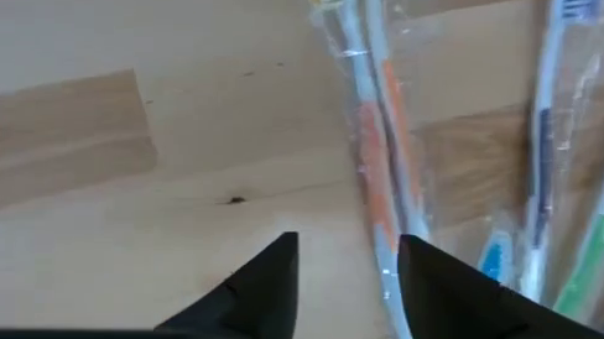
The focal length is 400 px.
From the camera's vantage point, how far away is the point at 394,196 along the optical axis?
0.545 ft

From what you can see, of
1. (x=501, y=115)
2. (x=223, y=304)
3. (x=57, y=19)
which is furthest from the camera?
(x=501, y=115)

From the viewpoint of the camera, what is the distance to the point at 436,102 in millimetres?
165

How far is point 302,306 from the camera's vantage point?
16.5 centimetres

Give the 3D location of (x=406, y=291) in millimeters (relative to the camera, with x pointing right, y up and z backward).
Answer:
(26, -30, -97)

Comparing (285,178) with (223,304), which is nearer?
(223,304)

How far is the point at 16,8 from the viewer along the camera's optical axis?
5.45 inches

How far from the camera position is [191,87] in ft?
0.491

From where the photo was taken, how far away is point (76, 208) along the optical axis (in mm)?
147

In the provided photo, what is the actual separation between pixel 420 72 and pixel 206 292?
0.123 meters

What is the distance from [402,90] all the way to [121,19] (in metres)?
0.108

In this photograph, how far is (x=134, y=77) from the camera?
0.146 m

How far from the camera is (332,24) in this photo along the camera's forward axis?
0.510 ft

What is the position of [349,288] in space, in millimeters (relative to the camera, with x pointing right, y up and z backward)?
(20, -50, -167)

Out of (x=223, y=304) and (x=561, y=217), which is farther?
(x=561, y=217)

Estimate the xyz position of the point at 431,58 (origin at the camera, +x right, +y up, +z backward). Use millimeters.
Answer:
(53, 45, -163)

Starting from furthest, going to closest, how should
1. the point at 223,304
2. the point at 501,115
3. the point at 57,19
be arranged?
the point at 501,115 > the point at 57,19 > the point at 223,304

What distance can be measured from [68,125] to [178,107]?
3.9 centimetres

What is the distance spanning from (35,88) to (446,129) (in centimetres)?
15.5

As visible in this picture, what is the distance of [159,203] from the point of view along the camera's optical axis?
152 millimetres

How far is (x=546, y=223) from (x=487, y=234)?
0.030 meters

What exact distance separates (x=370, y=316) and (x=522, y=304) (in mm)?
112

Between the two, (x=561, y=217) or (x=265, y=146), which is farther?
(x=561, y=217)
